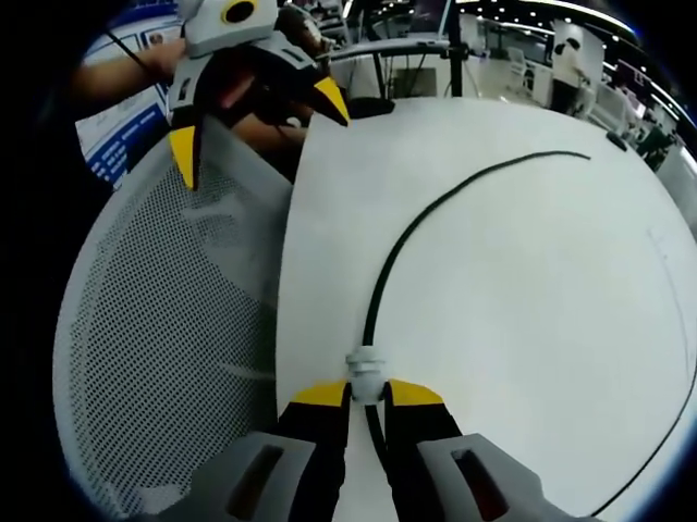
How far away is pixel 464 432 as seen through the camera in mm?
116

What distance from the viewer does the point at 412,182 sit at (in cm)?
24.6

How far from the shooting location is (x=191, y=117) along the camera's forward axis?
106mm

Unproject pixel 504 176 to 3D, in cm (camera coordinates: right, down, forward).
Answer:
(18.4, -11.9, 23.2)

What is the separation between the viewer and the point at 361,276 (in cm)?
19.3

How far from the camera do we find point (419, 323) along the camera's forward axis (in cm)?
16.4

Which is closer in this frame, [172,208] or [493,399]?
[493,399]

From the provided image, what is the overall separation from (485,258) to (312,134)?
14.33 inches

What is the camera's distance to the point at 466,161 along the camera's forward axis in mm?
256

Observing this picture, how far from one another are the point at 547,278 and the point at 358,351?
17.8 cm

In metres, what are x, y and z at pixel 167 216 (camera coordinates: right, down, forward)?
(-0.175, -0.049, 0.152)

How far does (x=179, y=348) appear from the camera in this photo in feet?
0.454

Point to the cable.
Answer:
[438,202]

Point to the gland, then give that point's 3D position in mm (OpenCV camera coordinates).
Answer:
(367, 364), at (4, 50, 115)

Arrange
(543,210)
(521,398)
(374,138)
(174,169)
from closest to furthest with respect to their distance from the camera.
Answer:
1. (521,398)
2. (174,169)
3. (543,210)
4. (374,138)

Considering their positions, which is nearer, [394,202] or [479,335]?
[479,335]

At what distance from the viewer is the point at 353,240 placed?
0.215 meters

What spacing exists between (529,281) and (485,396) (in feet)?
0.347

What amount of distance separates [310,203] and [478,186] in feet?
0.645
